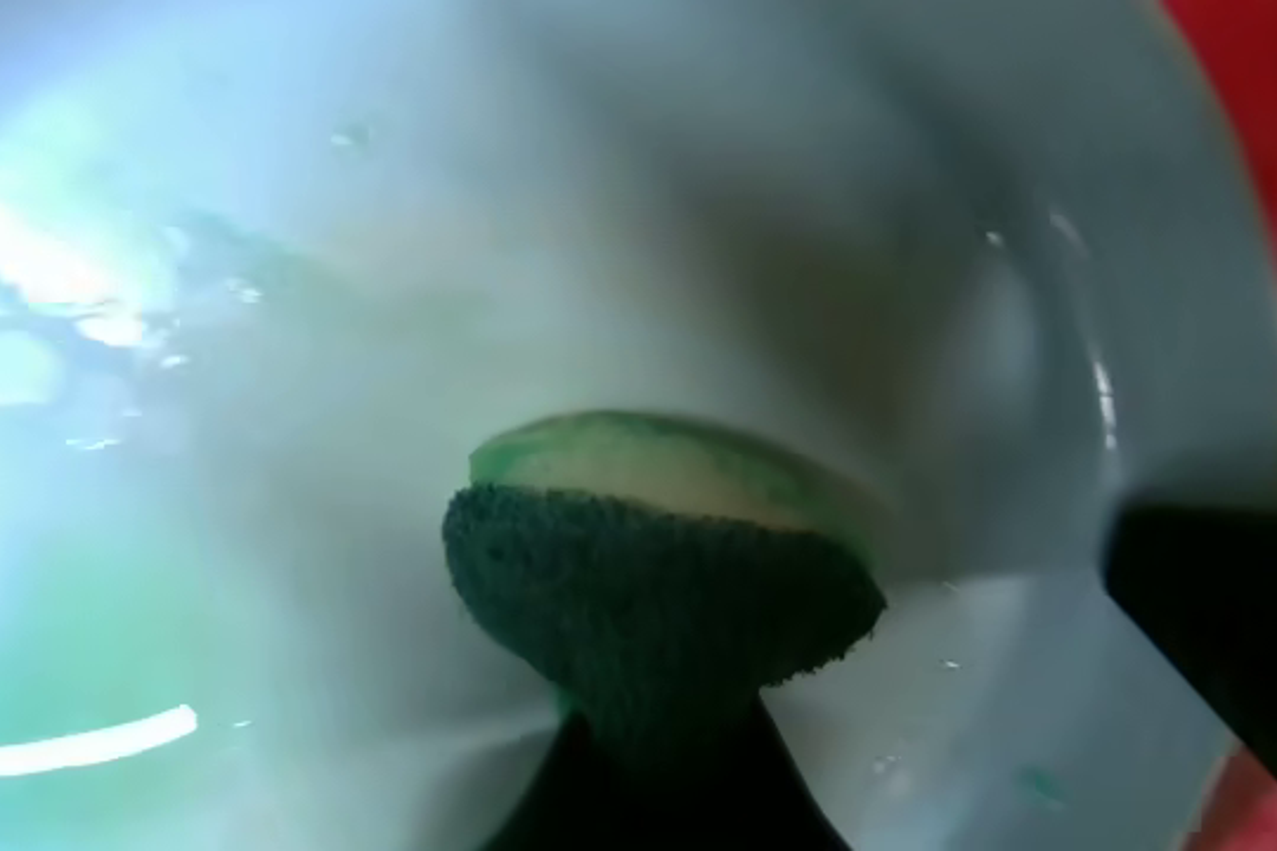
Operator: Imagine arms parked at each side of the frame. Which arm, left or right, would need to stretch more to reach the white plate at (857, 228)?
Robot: left
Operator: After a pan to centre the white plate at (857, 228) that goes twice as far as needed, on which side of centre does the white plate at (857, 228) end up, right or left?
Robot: left
